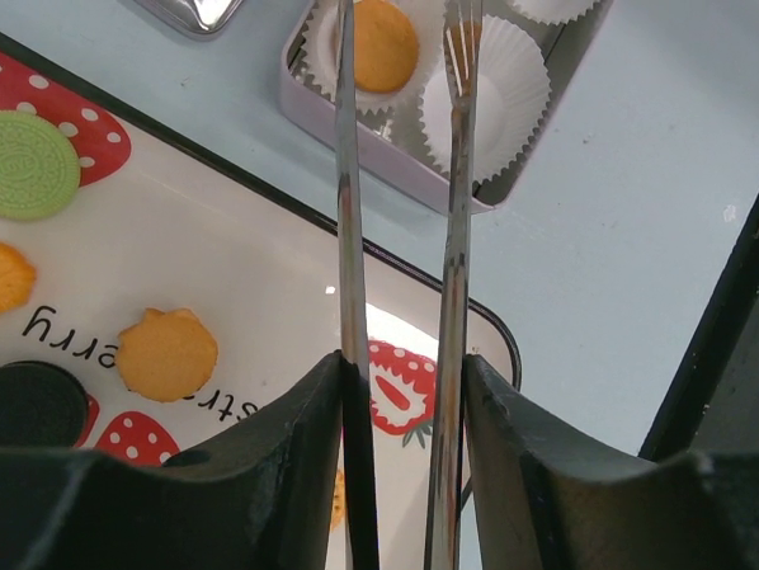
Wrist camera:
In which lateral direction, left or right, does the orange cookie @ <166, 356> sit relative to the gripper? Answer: left
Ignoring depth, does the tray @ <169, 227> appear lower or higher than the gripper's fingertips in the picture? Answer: higher
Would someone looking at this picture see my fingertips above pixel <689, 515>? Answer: yes
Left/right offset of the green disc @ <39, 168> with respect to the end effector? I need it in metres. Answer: 0.154 to the left
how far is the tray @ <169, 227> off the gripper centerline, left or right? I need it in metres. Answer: 0.109 to the left
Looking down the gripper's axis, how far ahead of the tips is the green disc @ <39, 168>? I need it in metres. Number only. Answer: 0.097
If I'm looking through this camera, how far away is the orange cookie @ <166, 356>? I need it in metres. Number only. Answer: 0.221
